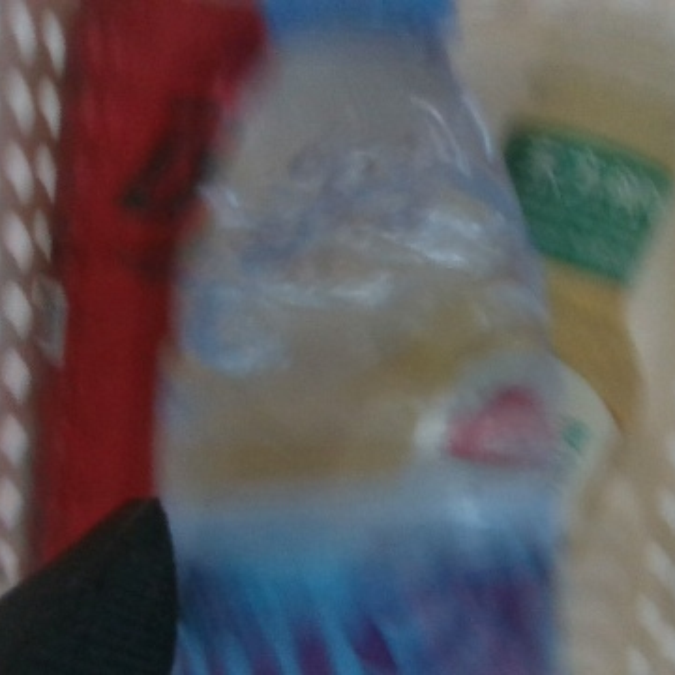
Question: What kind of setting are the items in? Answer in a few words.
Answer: A pale basket with perforated sides

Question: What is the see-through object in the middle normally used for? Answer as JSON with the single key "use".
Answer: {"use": "holding liquid"}

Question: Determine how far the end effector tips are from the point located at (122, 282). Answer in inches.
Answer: 5.2 inches

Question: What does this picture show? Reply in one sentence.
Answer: A blurry close-up shows a clear plastic bottle with a blue top, between a red item and a yellowish item with a green band, in a pale container with holes in its sides.

